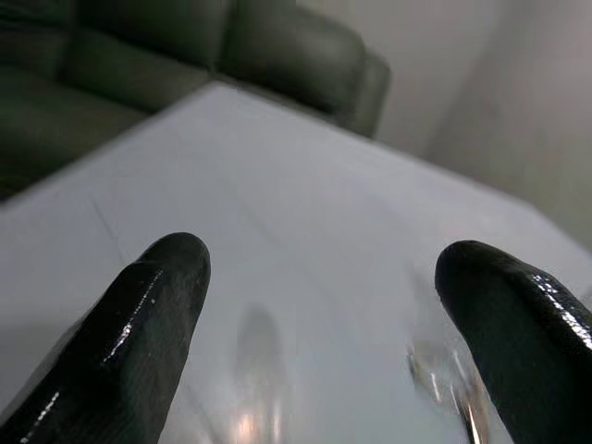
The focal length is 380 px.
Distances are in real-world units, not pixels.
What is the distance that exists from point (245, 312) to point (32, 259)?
0.114 meters

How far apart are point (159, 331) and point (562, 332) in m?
0.070

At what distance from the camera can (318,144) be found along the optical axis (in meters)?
0.658

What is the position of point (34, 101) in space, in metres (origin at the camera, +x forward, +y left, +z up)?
(1.007, 0.723, 0.321)

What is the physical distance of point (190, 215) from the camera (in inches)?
11.25

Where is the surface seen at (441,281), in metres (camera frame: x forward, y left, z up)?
(0.101, -0.038, -0.017)

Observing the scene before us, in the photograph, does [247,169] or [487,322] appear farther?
[247,169]

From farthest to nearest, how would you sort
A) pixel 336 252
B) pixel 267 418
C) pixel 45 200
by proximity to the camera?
pixel 336 252 → pixel 45 200 → pixel 267 418

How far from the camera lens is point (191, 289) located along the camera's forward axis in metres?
0.086

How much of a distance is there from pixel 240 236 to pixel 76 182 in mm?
124

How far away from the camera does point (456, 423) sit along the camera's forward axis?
202mm

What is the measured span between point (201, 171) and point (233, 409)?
251mm

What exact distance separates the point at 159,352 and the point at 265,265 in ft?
0.646

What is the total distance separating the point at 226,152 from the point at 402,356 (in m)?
0.302

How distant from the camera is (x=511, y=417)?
0.073 metres

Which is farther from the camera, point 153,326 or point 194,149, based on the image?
point 194,149

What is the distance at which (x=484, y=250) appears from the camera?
0.089m

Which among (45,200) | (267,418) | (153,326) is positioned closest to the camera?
(153,326)

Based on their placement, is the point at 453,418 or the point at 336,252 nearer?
the point at 453,418

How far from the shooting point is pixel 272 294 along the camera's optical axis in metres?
0.240

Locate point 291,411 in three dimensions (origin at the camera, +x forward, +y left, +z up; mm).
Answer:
(171, 4, -88)

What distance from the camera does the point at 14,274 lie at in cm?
17.9

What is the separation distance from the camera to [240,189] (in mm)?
362
